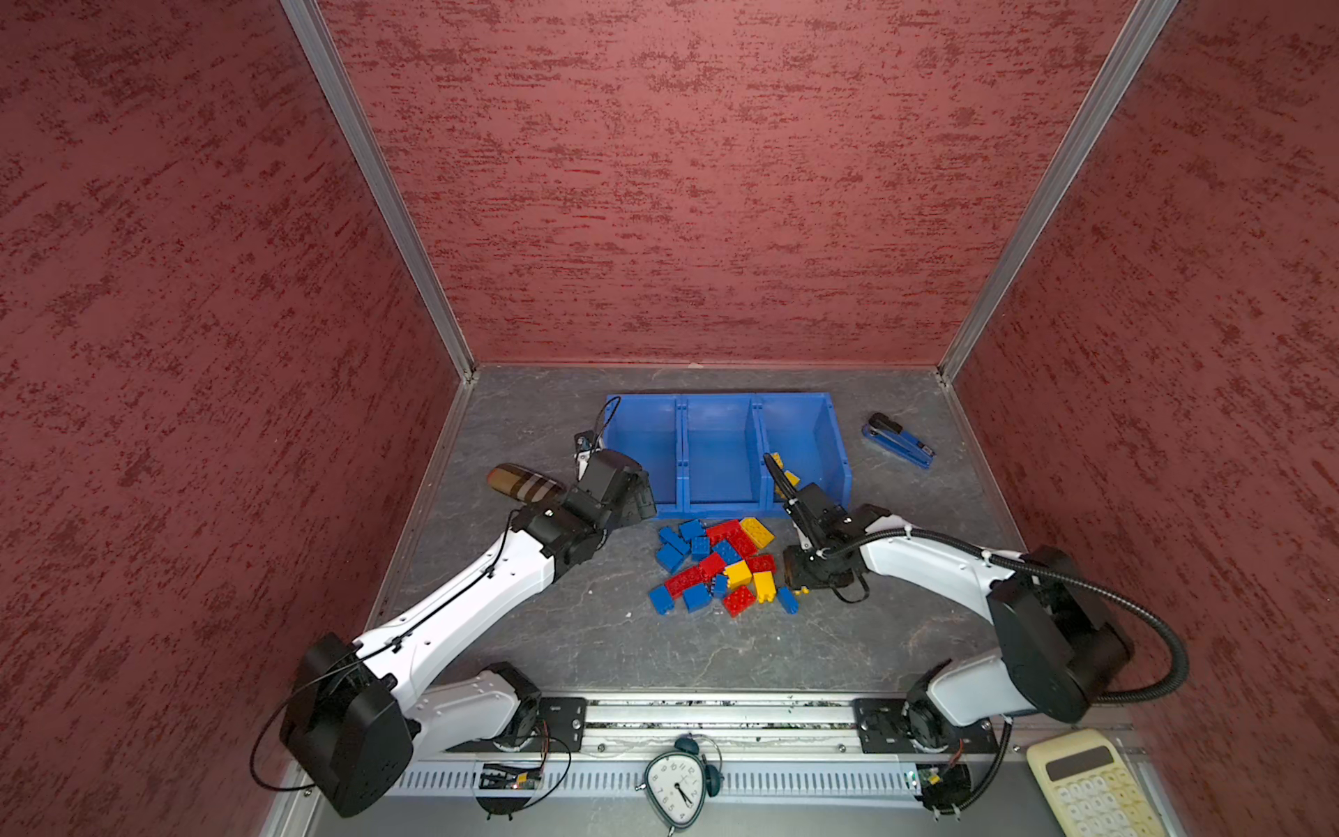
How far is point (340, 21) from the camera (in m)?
0.738
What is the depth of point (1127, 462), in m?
0.769
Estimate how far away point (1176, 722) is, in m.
0.693
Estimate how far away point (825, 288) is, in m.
1.083
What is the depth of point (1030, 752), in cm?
72.6
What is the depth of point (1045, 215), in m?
0.937
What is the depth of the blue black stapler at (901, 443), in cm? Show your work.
Edges: (868, 421), (934, 465)
Physical size ≈ 15.9 cm
Size in pixels = sqrt((934 - 868)^2 + (465 - 421)^2) = 79 px
Focal length ≈ 510 px
Distance from the camera = focal length * physical size / size in pixels = 510 * 15.9 / 79 = 102.6 cm
